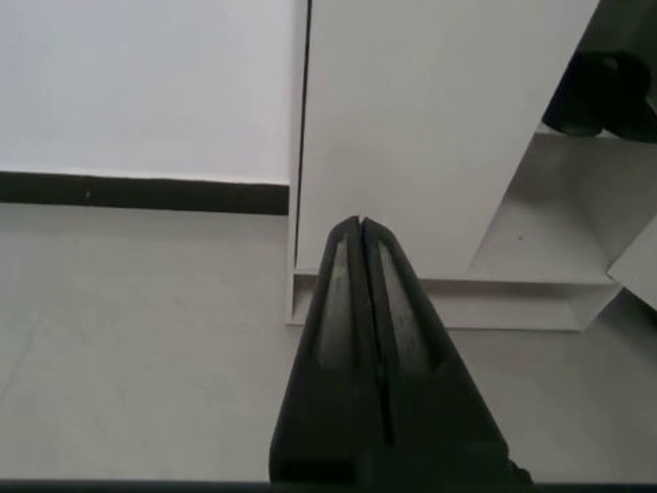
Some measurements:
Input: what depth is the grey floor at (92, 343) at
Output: 73.8 centimeters.
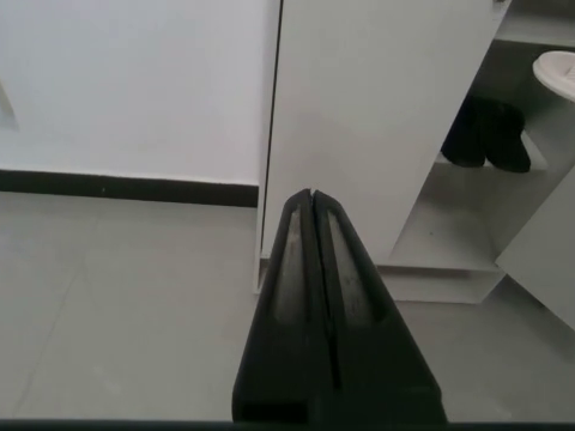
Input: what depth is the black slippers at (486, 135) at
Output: 76.7 centimeters.
